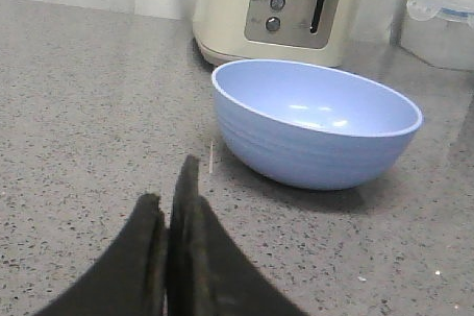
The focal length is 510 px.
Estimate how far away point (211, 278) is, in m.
0.080
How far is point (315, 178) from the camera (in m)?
0.296
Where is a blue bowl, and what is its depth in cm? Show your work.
Location: (297, 141)
Edge pixels: (216, 108), (405, 145)
Span in pixels = sqrt((405 - 216)^2 + (145 - 108)^2) = 193 px
Physical span ≈ 11.0 cm
Depth = focal length * physical span / span in pixels = 510 * 11.0 / 193 = 29.1 cm
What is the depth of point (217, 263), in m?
0.086
